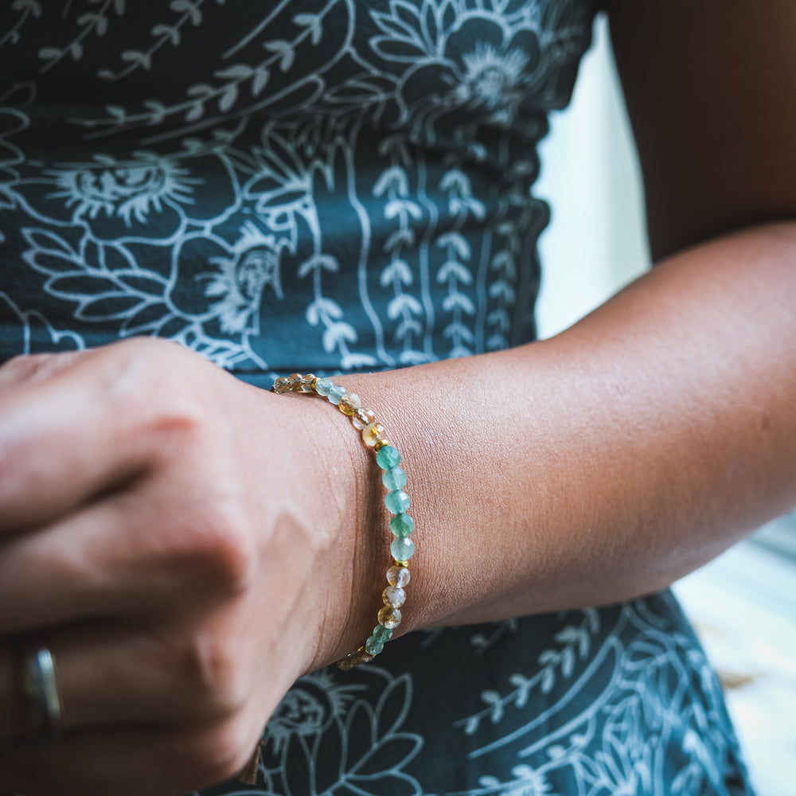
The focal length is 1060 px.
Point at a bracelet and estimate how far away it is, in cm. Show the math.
Pixel: (390, 502)
Edge pixels: (345, 388), (390, 638)
Span in pixels = √((390 − 345)² + (638 − 388)²) = 254 px
True span ≈ 5.8 cm
Distance = focal length × true span / span in pixels = 1060 × 5.8 / 254 = 24.2 cm
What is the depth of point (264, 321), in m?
0.303
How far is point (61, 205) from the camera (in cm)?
27.5
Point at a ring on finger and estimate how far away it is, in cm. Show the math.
Pixel: (40, 692)
Edge pixels: (32, 641), (49, 743)
Span in pixels = √((49 − 32)² + (743 − 641)²) = 103 px
True span ≈ 1.8 cm
Distance = focal length × true span / span in pixels = 1060 × 1.8 / 103 = 18.5 cm
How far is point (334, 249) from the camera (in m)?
0.307
